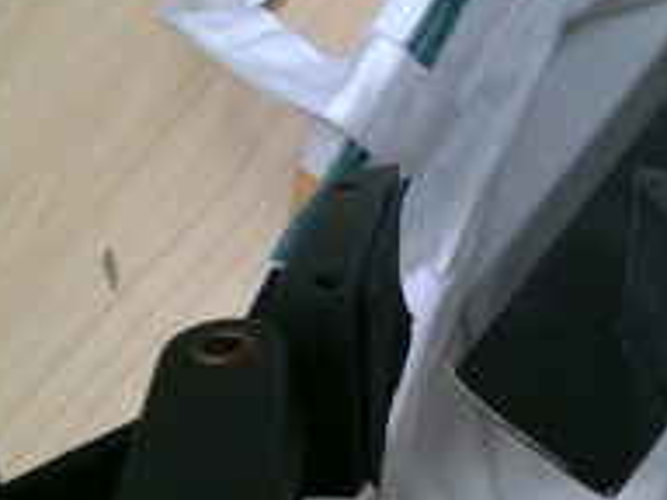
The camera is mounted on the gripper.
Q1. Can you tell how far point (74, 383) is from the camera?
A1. Approx. 29.9 centimeters

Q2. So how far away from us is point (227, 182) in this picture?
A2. Approx. 29.1 centimeters

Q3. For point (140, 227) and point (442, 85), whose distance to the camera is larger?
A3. Point (140, 227)

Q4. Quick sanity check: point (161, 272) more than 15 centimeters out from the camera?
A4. Yep

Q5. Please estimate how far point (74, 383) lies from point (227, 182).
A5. Approx. 9.3 centimeters

